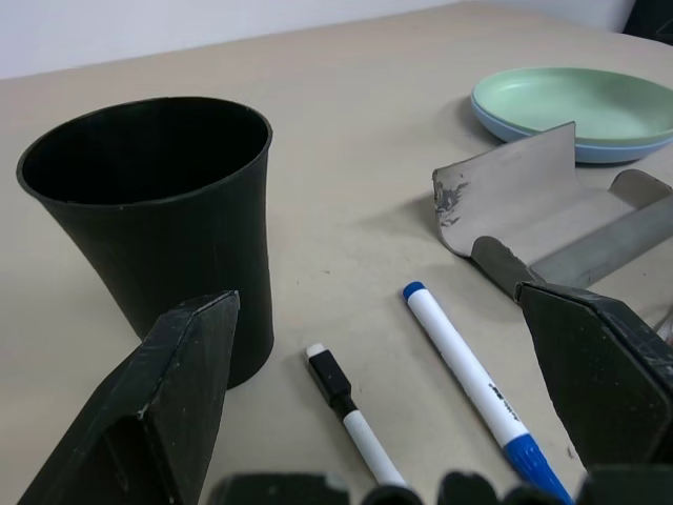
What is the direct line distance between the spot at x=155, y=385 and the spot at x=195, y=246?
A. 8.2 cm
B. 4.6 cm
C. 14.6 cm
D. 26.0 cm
A.
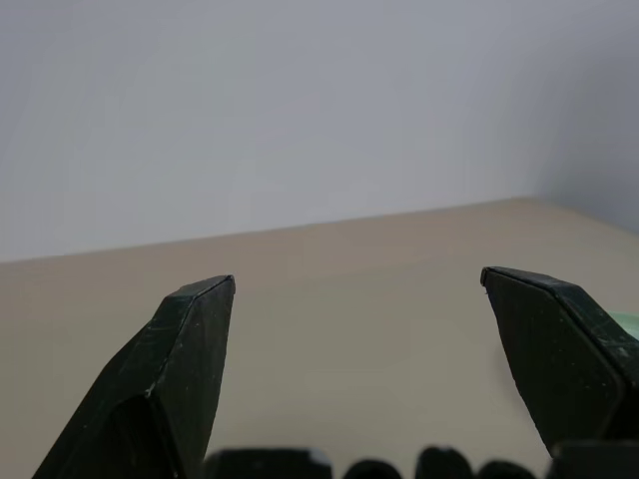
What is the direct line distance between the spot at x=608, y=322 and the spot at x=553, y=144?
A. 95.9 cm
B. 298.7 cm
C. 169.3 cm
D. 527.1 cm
A.
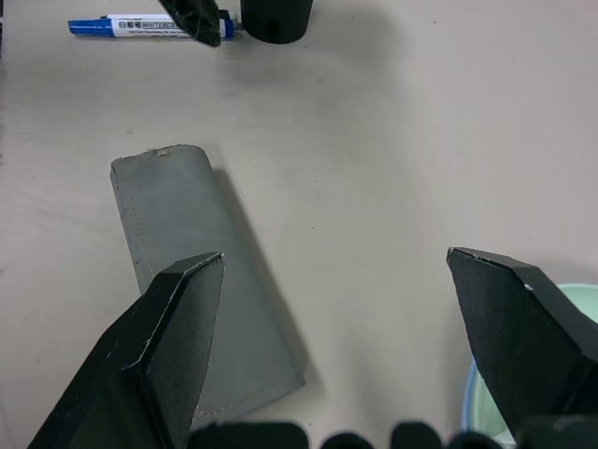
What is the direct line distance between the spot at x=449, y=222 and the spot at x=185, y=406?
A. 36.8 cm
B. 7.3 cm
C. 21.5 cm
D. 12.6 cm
C.
